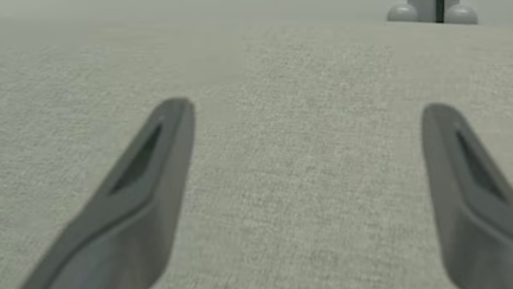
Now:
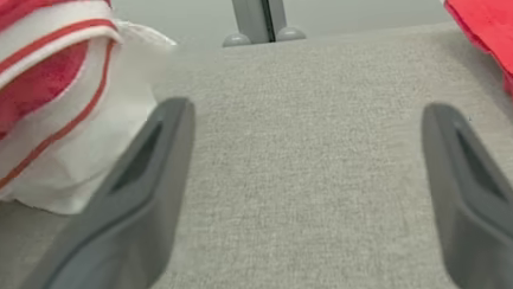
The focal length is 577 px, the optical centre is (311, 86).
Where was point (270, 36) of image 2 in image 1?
[439, 12]
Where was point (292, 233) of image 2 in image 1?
out of view
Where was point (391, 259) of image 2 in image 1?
out of view
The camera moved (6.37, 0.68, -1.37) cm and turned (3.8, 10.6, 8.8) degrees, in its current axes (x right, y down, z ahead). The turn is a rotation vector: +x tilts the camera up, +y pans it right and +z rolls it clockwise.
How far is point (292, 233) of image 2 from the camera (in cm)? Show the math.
Same point in image 1: out of view, so can't triangulate
Estimated depth ≈ 24.8 cm
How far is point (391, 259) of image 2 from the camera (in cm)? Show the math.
Same point in image 1: out of view, so can't triangulate
Estimated depth ≈ 23.0 cm
